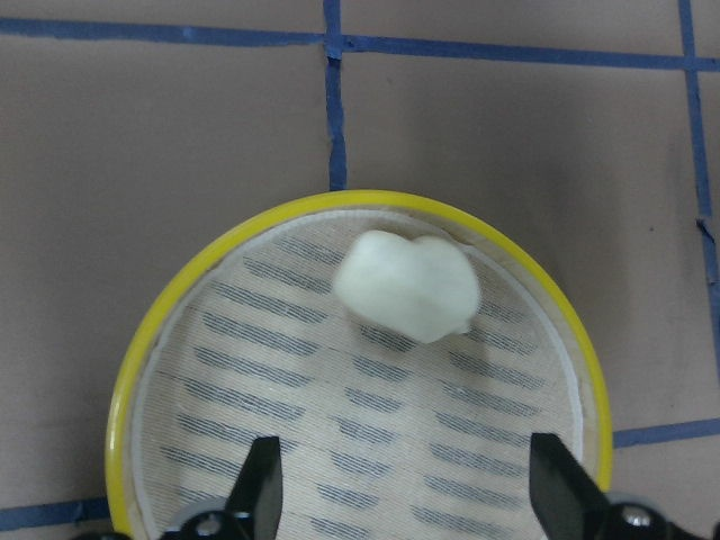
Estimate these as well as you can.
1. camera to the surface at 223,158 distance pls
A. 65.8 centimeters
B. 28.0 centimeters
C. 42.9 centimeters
B
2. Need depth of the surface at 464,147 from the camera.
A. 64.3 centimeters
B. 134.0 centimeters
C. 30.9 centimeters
C
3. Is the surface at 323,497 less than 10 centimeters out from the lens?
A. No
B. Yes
A
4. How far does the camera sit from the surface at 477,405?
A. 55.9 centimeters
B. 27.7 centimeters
B
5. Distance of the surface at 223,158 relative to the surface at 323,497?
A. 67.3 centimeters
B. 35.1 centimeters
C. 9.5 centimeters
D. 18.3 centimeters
D
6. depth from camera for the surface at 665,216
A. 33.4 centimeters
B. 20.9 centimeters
A
